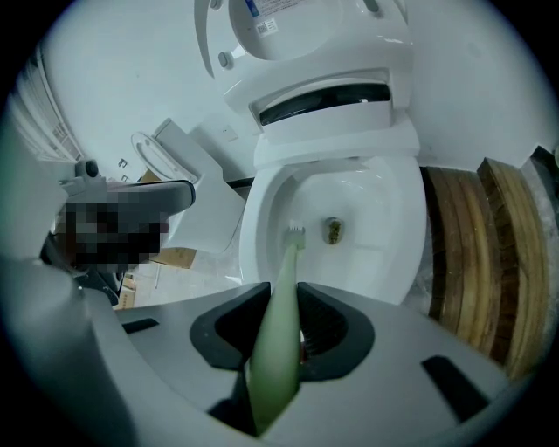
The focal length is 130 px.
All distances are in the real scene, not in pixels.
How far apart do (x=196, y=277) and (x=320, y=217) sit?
1.07 m

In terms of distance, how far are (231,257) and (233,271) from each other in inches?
3.64

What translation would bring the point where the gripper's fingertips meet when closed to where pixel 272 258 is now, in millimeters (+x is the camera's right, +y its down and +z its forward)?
(-17, 48, 229)

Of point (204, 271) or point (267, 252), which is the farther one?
point (204, 271)

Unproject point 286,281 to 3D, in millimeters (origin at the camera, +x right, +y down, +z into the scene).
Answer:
(3, 54, 109)

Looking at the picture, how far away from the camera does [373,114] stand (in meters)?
0.19

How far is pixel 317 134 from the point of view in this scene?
0.866ft

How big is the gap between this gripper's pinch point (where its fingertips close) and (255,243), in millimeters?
183

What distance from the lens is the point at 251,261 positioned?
26.5cm

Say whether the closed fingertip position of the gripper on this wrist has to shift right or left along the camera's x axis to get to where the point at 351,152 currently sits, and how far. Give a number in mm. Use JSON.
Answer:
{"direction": "right", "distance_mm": 159}

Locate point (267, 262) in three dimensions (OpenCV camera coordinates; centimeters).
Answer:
(-3.3, 9.7, 29.3)

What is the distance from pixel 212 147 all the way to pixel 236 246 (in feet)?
2.25

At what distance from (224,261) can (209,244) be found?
17.7cm

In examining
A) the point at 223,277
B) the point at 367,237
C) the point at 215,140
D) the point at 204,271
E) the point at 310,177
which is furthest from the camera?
the point at 204,271

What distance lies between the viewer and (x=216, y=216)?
0.78 meters

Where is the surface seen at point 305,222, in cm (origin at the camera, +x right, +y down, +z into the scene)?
(7.9, 0.7, 44.4)

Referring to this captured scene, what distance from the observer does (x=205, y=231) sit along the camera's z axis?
721 mm

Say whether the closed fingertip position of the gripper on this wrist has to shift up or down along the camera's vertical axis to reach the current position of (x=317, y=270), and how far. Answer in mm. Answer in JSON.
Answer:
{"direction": "down", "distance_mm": 101}

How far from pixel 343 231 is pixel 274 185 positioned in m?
0.27

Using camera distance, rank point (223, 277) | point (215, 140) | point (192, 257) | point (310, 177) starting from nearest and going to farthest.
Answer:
point (310, 177), point (215, 140), point (223, 277), point (192, 257)

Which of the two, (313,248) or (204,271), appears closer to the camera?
(313,248)

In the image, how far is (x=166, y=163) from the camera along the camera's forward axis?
50.8 centimetres

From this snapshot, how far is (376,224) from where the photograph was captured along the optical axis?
301 millimetres

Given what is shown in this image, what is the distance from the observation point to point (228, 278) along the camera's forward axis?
78.8 centimetres

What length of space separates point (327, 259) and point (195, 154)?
2.674 feet

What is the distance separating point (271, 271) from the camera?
0.30m

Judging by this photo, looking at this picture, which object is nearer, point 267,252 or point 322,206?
point 267,252
